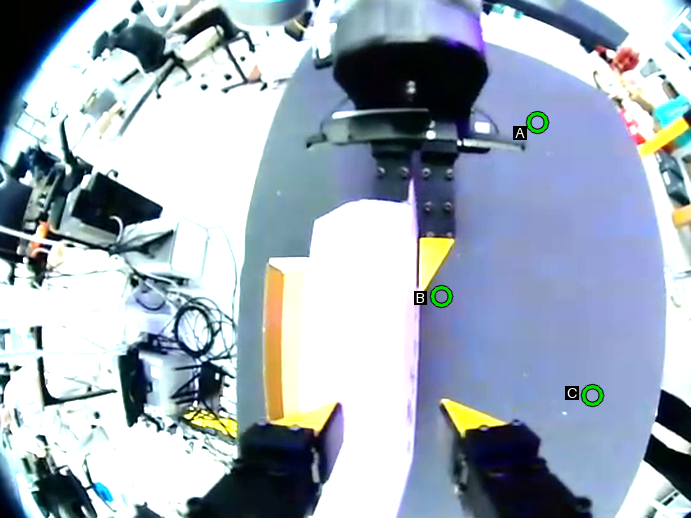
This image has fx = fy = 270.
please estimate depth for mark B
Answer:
About 10.8 inches
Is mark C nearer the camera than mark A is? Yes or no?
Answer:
Yes
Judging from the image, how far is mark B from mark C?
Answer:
About 10.6 inches
